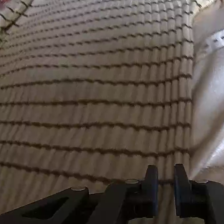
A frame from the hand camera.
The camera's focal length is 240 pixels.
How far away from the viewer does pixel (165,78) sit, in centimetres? 24.6
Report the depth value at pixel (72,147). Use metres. 0.233
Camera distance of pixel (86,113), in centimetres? 25.0
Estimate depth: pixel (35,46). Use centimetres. 37.5
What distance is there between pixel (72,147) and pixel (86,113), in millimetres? 38
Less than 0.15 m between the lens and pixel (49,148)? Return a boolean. False
